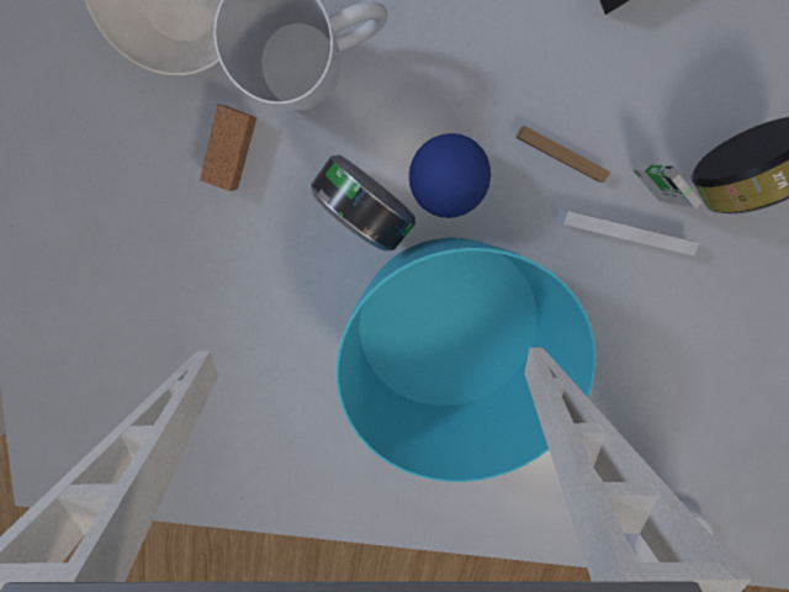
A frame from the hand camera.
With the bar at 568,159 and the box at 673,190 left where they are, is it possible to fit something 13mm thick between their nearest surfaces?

yep

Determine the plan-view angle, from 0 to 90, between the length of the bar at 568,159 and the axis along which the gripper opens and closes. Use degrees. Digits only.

26

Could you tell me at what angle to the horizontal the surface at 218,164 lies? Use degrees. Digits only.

0

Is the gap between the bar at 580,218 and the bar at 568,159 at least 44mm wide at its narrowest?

nope

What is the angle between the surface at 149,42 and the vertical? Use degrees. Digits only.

52

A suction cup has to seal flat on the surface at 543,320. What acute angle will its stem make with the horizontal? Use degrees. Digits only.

9

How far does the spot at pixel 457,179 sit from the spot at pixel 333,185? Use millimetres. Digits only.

92

